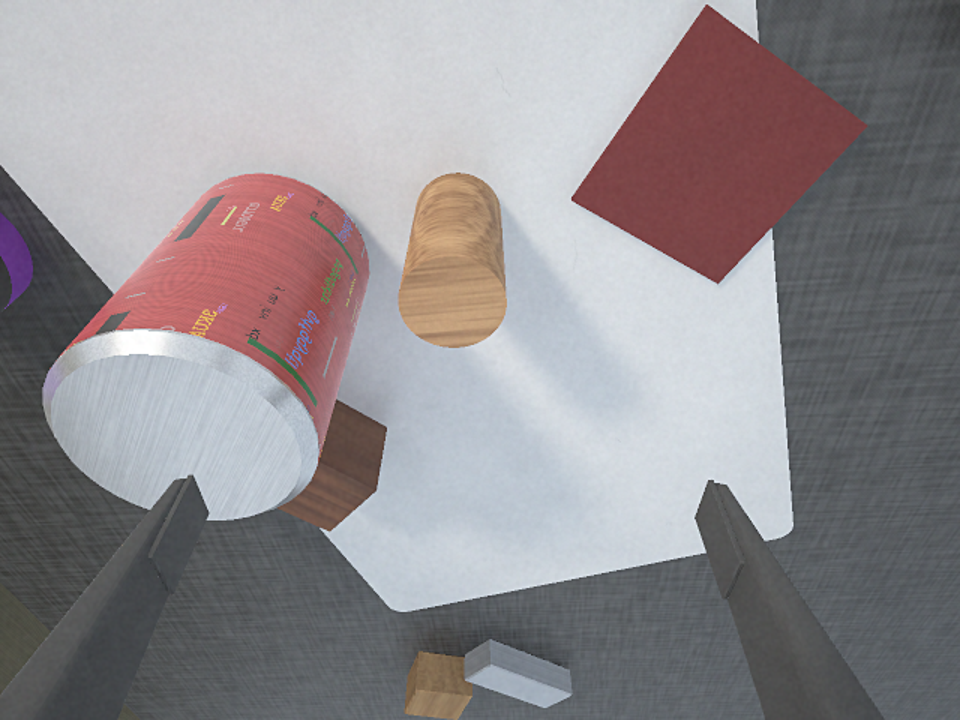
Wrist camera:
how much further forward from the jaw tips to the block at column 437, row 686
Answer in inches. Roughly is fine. 5 in
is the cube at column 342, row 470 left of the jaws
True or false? true
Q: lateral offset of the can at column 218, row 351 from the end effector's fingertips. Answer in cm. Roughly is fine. left by 6 cm
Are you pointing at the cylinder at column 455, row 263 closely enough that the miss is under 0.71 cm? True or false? false
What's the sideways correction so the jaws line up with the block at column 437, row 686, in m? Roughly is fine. left by 0.03 m
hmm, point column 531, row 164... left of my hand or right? right
